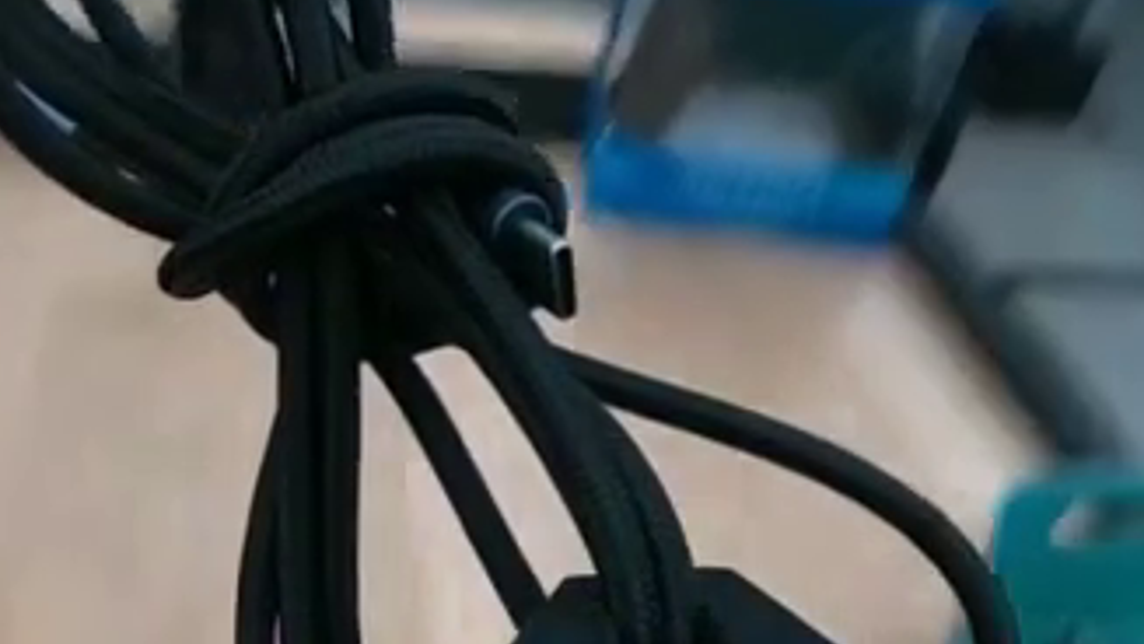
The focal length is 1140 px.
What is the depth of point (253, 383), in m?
0.46
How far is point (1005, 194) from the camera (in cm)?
241.9
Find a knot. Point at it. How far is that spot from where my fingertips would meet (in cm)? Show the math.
Where the fingertips would meet: pixel (630, 620), depth ≈ 10.9 cm
Knot: pixel (397, 145), depth ≈ 10.7 cm
Forward = object depth - fingertip depth = 10.7 - 10.9 = -0.2 cm
Right of the fingertips ≈ -2.2 cm
Down from the fingertips ≈ -4.5 cm
Straight-line distance = sqrt(forward^2 + right^2 + down^2) = sqrt((-0.2)^2 + (-2.2)^2 + (-4.5)^2) = 5.0 cm
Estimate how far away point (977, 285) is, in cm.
57.7
